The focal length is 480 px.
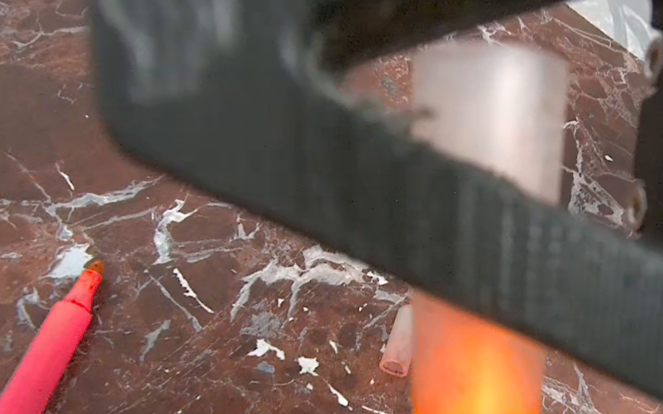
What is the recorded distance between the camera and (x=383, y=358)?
0.842 feet

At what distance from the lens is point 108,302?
0.274m

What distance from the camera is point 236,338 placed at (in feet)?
0.868

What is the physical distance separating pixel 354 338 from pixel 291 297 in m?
0.041

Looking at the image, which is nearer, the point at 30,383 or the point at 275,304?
the point at 30,383

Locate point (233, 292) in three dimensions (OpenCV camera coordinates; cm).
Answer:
(-4.9, 4.4, 28.2)

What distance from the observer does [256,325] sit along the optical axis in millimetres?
270

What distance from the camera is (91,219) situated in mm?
304

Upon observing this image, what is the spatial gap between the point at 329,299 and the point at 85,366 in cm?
11.3

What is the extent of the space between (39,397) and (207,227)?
109 millimetres

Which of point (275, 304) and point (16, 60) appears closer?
point (275, 304)

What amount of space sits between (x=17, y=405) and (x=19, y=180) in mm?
128

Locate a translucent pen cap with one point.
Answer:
[487, 104]

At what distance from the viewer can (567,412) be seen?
0.246 meters

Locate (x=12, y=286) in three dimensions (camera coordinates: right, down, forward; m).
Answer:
(-0.142, 0.038, 0.276)

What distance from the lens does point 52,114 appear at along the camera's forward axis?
348mm

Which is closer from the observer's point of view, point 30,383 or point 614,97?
point 30,383

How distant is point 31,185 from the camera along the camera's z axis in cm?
31.4

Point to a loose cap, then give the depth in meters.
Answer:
(398, 351), 0.263 meters
